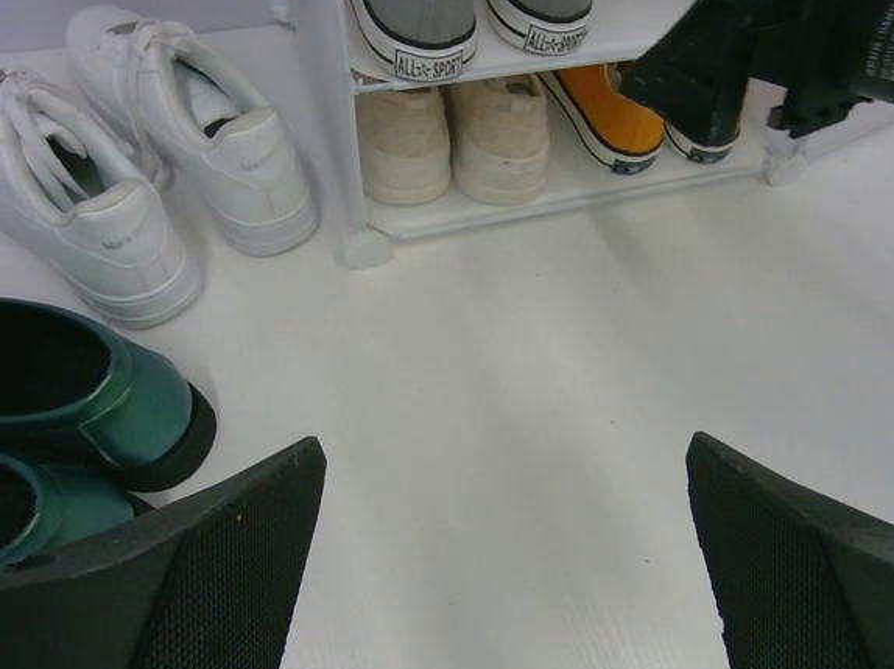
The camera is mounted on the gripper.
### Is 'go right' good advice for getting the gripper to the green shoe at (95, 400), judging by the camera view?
no

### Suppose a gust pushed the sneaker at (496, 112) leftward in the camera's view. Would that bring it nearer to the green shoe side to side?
yes

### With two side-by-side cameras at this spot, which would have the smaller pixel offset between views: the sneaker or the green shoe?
the sneaker

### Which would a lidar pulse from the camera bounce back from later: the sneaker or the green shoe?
the sneaker

